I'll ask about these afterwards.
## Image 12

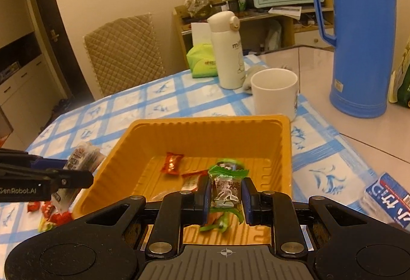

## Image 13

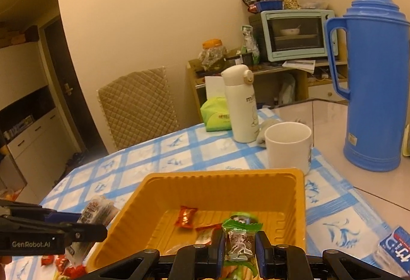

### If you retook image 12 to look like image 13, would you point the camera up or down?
up

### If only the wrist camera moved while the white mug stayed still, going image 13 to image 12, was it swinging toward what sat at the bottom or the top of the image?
the bottom

